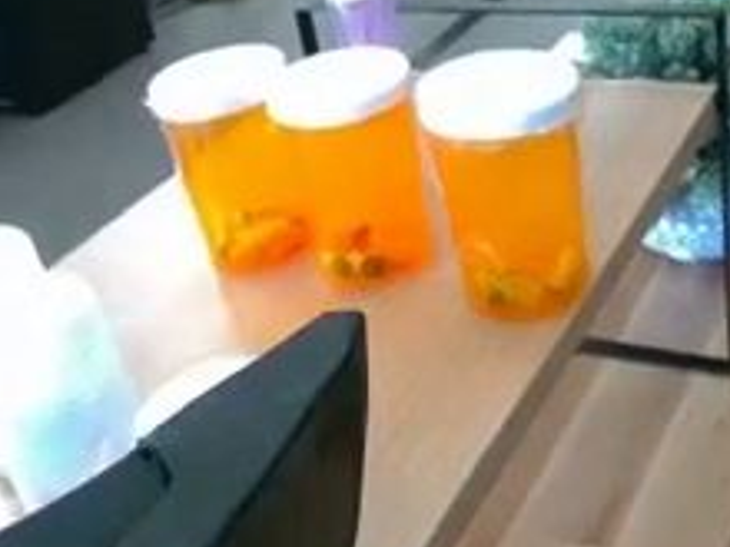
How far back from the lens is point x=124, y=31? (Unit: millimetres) about 3703 millimetres
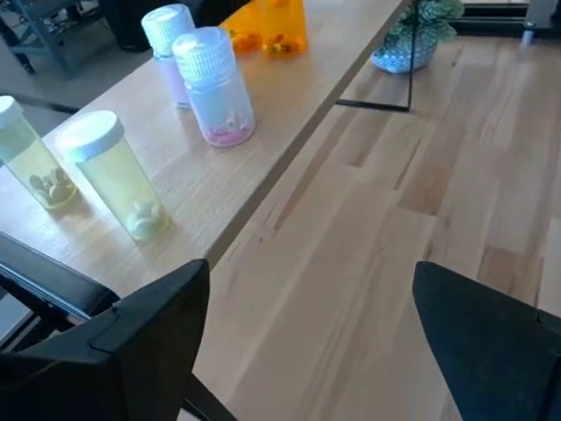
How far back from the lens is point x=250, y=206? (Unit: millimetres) about 202 millimetres
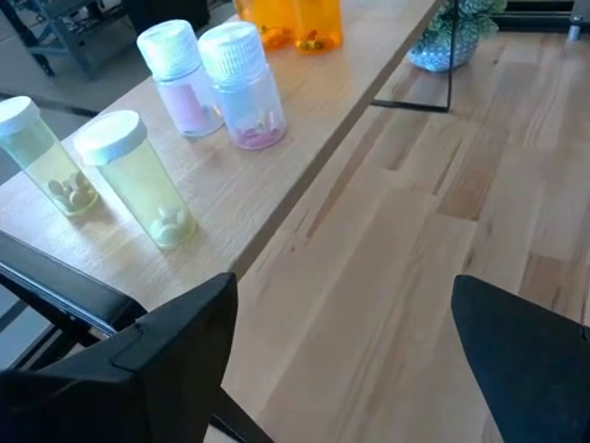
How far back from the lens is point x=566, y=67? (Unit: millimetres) about 467 millimetres
